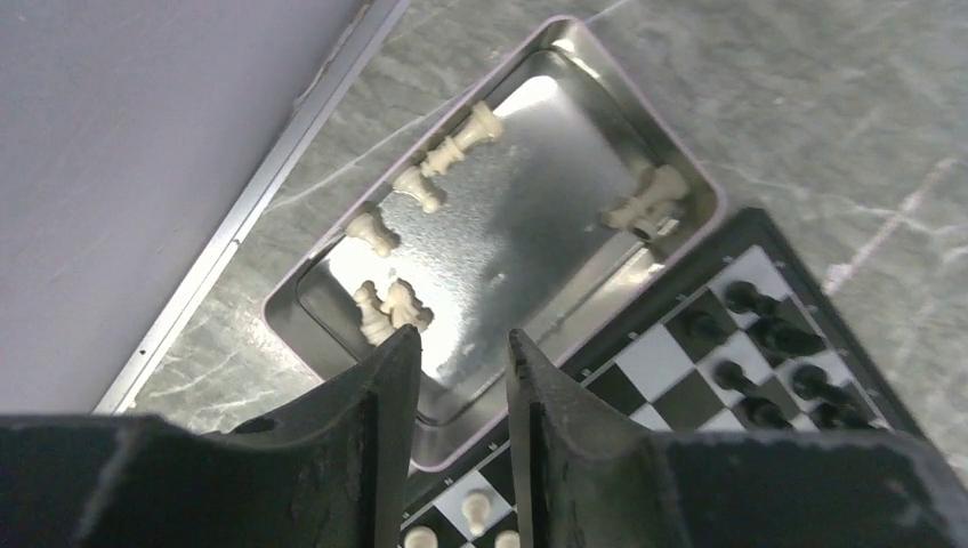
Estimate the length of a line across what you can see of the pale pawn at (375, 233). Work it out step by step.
Real size ≈ 2.5 cm
Edge pixels: (355, 217), (393, 248)
Size in pixels = √((393 − 355)² + (248 − 217)²) = 49 px
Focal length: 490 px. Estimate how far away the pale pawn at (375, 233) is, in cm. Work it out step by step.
Depth = focal length × real size ÷ size in pixels = 490 × 2.5 ÷ 49 = 25.0 cm
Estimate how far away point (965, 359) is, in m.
0.288
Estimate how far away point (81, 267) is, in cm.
20.3
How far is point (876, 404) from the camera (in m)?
0.271
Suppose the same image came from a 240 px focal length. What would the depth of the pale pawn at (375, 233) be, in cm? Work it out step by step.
Depth = focal length × real size ÷ size in pixels = 240 × 2.5 ÷ 49 = 12.2 cm
